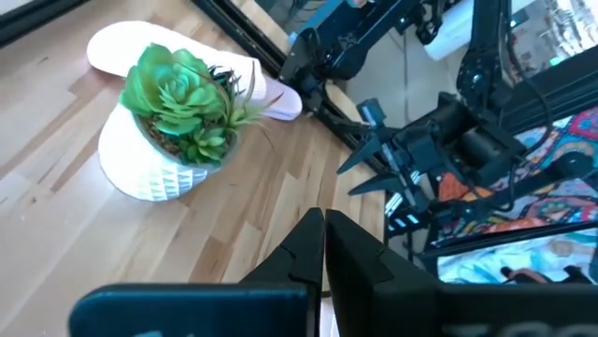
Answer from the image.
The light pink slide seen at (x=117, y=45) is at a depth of 42.2 centimeters.
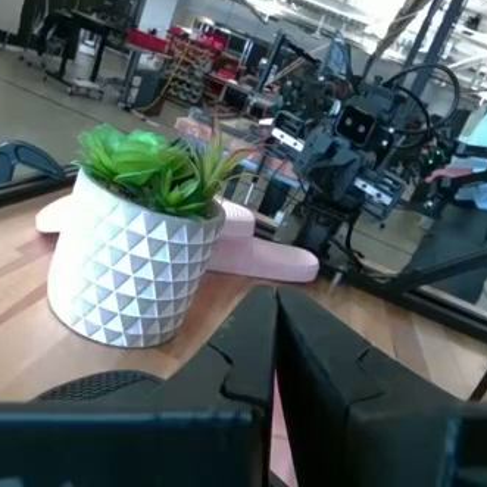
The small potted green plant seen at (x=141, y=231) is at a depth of 36.1 centimeters.
